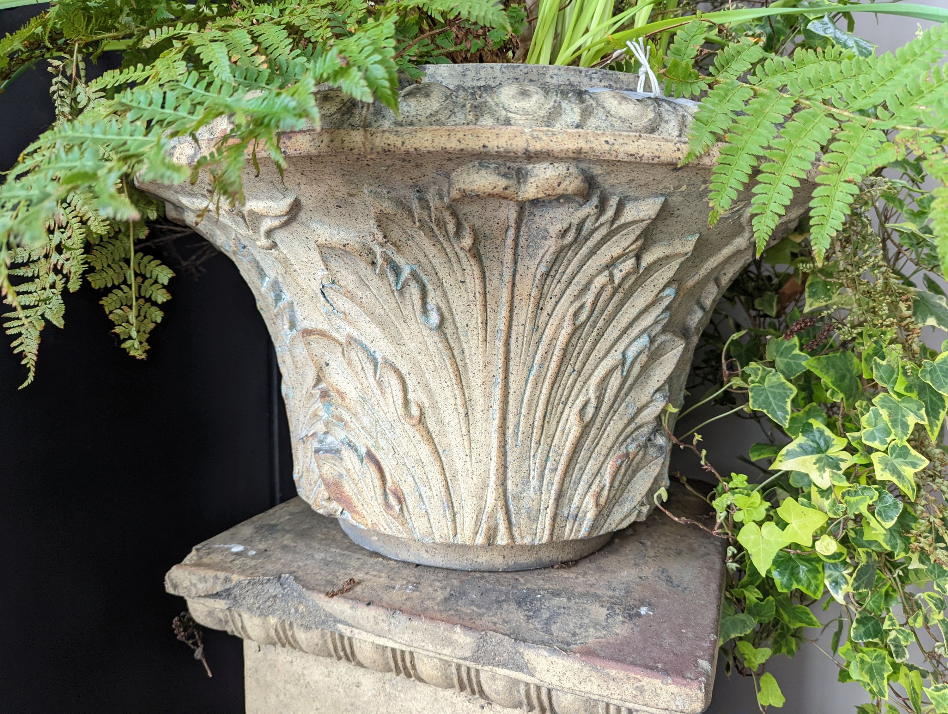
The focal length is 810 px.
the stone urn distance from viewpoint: 62.7 cm
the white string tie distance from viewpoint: 60.9 cm
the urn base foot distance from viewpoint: 72.8 cm
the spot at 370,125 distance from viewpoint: 53.8 cm
